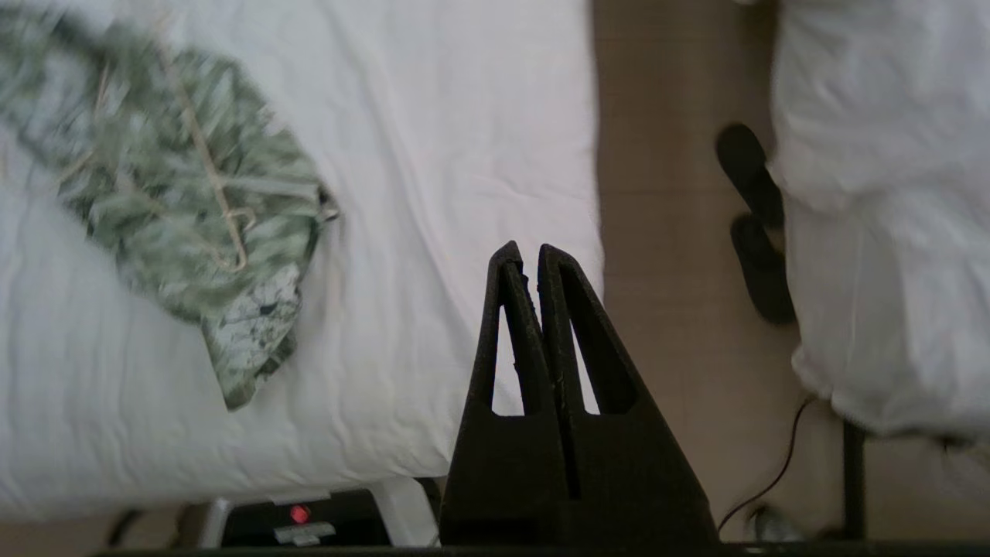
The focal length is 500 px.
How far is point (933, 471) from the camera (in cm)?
117.1
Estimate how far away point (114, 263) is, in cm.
58.7
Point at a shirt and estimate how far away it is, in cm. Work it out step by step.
Position in the image: (178, 193)
Opposite edges: (87, 232), (260, 94)
Span in pixels = √((260 − 87)² + (232 − 94)²) = 221 px
Actual span ≈ 24.8 cm
Distance from the camera = focal length × actual span / span in pixels = 500 × 24.8 / 221 = 56.1 cm
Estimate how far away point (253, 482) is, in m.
0.594
